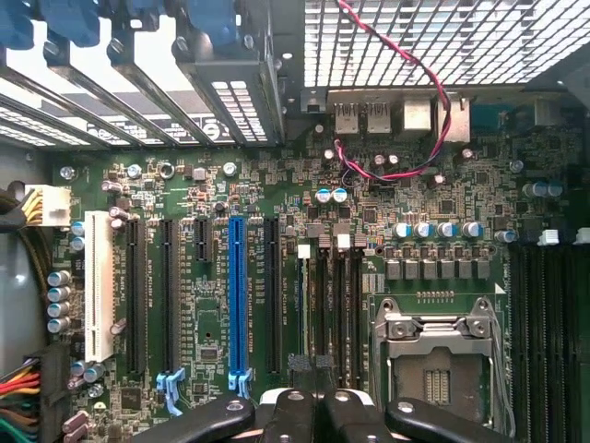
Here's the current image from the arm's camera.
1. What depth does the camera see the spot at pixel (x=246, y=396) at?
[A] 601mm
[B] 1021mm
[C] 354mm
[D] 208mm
D
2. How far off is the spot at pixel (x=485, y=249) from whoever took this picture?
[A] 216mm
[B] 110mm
A
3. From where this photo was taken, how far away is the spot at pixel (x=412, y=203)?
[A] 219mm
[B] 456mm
A
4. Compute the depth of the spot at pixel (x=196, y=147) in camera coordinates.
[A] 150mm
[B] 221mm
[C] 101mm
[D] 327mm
B
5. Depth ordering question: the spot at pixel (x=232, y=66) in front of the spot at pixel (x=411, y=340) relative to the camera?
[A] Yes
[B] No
A
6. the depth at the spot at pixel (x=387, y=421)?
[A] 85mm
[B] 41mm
A
